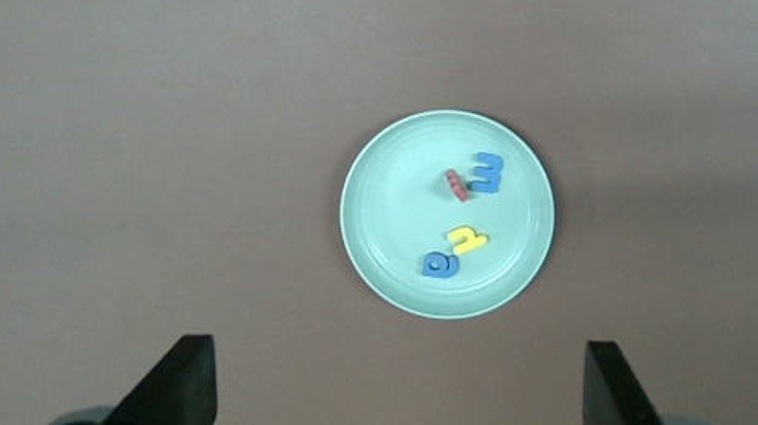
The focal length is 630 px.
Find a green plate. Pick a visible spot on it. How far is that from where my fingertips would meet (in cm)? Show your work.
Where the fingertips would meet: pixel (402, 371), depth ≈ 16.4 cm
Green plate: pixel (388, 223), depth ≈ 61.1 cm
Ahead = object depth - fingertip depth = 61.1 - 16.4 = 44.7 cm
Right of the fingertips ≈ -4.1 cm
Down from the fingertips ≈ 2.5 cm
Total distance = √(ahead² + right² + down²) = √(44.7² + (-4.1)² + 2.5²) = 45.0 cm
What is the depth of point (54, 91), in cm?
60.7
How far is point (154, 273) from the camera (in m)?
0.626
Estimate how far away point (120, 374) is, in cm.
64.0
